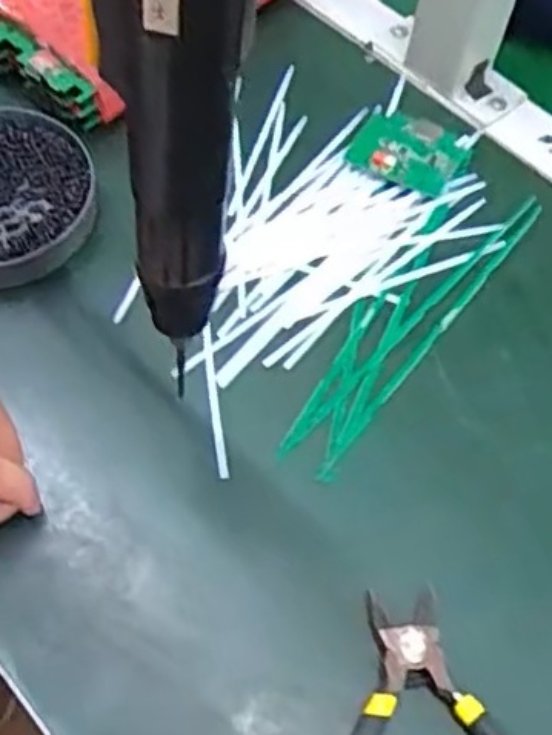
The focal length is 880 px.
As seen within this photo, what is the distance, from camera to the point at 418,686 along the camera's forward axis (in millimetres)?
370

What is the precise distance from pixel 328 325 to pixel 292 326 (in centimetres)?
1.9

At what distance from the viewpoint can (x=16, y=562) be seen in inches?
15.38

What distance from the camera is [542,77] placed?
623mm

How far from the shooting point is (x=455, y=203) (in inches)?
19.74

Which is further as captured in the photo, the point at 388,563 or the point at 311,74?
the point at 311,74

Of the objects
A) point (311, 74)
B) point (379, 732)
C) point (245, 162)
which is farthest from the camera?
point (311, 74)

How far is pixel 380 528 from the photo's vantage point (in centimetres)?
41.3

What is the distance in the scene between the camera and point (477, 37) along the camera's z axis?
1.732 ft

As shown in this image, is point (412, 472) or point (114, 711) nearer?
point (114, 711)

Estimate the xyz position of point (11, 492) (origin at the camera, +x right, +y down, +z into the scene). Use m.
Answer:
(-0.116, 0.055, 0.376)

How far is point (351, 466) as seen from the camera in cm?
42.5

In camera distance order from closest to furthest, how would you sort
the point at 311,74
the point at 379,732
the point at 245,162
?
the point at 379,732 < the point at 245,162 < the point at 311,74

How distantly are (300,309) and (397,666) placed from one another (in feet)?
0.607

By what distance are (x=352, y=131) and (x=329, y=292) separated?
11.5 cm

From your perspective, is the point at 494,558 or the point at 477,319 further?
the point at 477,319

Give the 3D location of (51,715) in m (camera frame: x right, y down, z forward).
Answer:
(-0.093, 0.144, 0.356)

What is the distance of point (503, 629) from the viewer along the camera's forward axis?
39.6 cm

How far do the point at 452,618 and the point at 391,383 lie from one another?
0.380 ft

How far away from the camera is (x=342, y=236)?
48.8 cm

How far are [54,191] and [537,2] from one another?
0.326 m

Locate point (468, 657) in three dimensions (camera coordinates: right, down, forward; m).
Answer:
(0.083, 0.127, 0.391)

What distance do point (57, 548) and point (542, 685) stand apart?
0.220m
